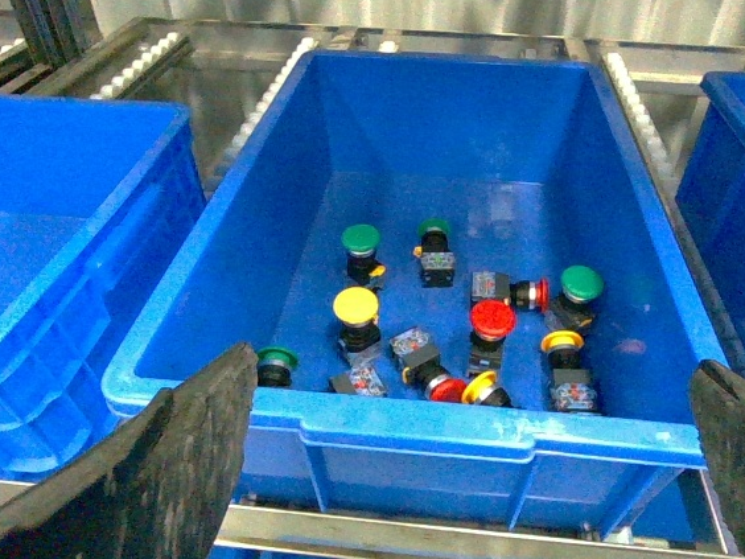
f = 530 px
How far should you strafe to line up with the yellow button at 355,304 in inches?

left: 2.6 inches

Sideways move to line up with the red cap at 493,317, please. Give it in inches.

right: 2.2 inches

How far should the end effector advance along its axis to be level with the yellow button at 355,304 in inches?

12.1 inches

